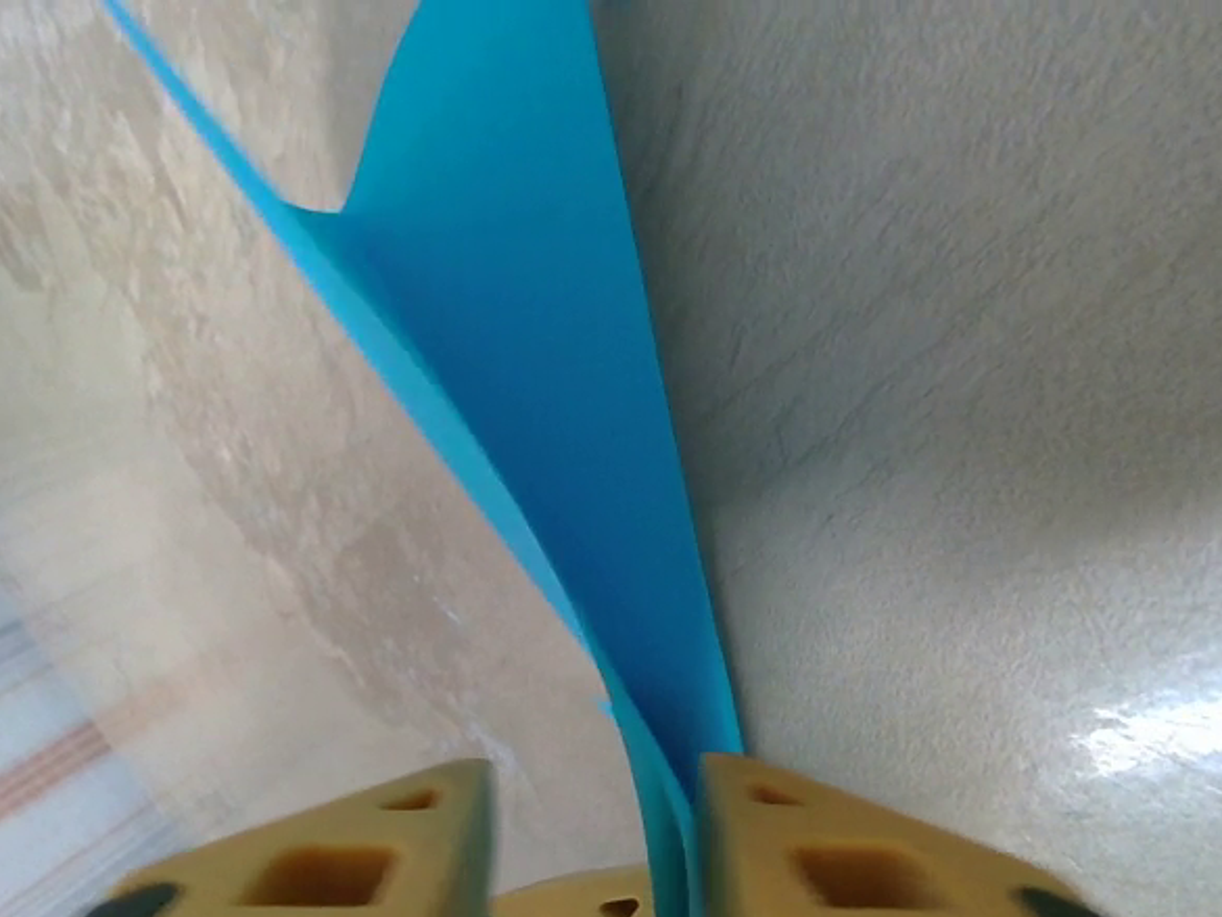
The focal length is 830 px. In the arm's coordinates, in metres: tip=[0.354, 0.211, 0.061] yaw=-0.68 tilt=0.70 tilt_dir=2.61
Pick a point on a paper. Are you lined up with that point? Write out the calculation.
Paper: pixel (475, 262)
Going straight down, the gripper lands at: (801, 590)
Gap right in the picture ≈ -0.049 m
Gap up in the picture ≈ 0.045 m
Picture right, in the arm's axes = (cos(yaw), sin(yaw)) = (cos(-0.68), sin(-0.68)) = (0.778, -0.629)
Picture up, in the arm's axes = (-sin(yaw), cos(yaw)) = (0.629, 0.778)
Move = gap right * picture right + gap up * picture up = -0.049 * (0.778, -0.629) + 0.045 * (0.629, 0.778) = (-0.010, 0.066) m
Target = tip + move = (0.354, 0.211) + (-0.010, 0.066) = (0.344, 0.277) m
Length of the move = sqrt((-0.010)^2 + 0.066^2) = 0.067 m
Lined up (within 0.02 m)? 0.067 >= 0.02, so no
